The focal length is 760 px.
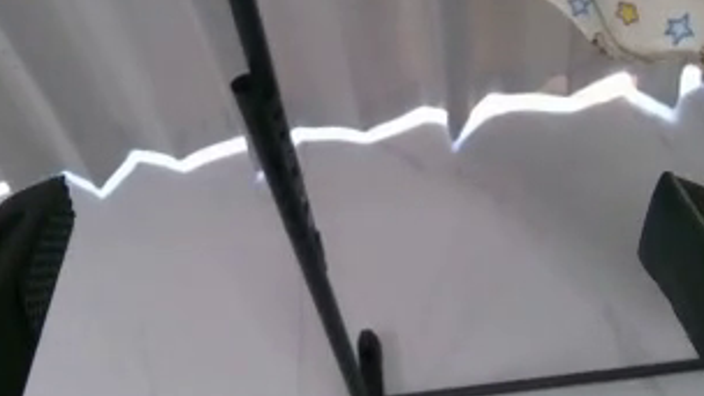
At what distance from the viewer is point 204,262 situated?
1.43 metres

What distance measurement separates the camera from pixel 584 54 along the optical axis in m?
1.48

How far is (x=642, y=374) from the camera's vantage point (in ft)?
3.84

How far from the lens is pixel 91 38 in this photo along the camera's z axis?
1.37m

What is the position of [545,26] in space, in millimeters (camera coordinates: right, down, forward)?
(358, -317, 1427)

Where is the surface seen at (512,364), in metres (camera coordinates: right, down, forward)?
(0.258, 0.270, 1.215)

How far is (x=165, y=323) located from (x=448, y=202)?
57.6 centimetres

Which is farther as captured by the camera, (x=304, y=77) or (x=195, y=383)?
(x=304, y=77)

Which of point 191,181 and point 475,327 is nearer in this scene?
point 475,327

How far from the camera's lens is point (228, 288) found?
138.1 cm

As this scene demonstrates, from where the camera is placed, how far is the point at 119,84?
146.4cm

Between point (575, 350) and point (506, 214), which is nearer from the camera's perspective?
point (575, 350)

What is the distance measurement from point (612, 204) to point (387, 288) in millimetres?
436

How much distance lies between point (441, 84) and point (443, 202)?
245 mm

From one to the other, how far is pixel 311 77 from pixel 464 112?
0.32m

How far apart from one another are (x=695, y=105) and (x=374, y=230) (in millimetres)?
676

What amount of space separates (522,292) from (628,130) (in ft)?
1.41

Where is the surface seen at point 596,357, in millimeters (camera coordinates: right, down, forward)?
(386, 255, 1204)

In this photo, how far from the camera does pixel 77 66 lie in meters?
1.42

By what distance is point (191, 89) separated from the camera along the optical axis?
4.894 ft

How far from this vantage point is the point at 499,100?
1570 millimetres
